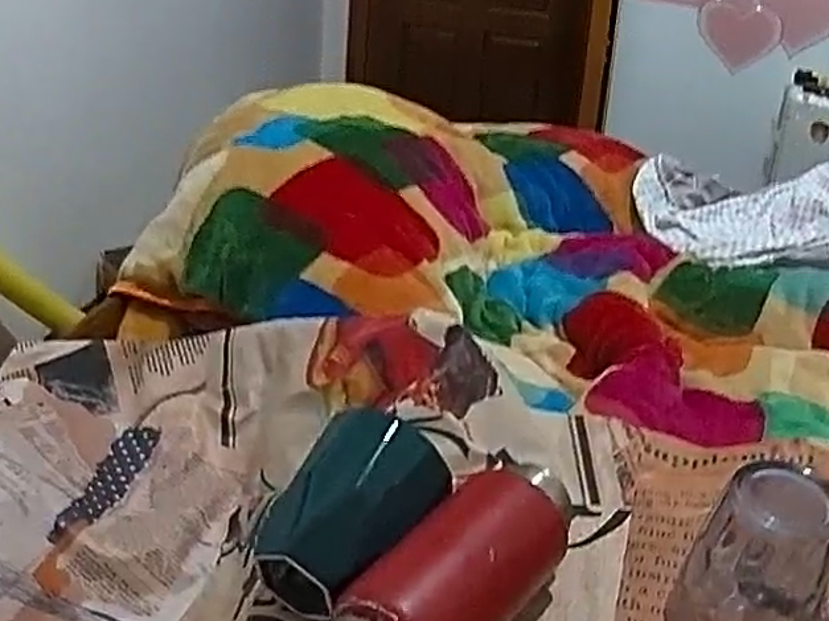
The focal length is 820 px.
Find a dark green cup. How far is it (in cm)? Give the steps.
Position in the image: (373, 476)
Edges: (267, 585), (418, 427)
Apparent size = √((418 − 267)² + (585 − 427)²) = 219 px
Real size ≈ 10.1 cm
Distance from the camera = focal length × real size / apparent size = 820 × 10.1 / 219 = 37.8 cm
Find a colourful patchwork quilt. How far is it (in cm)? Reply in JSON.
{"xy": [366, 213], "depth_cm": 78.7}
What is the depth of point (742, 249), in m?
0.94
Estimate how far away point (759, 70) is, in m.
1.97
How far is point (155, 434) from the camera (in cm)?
65.0
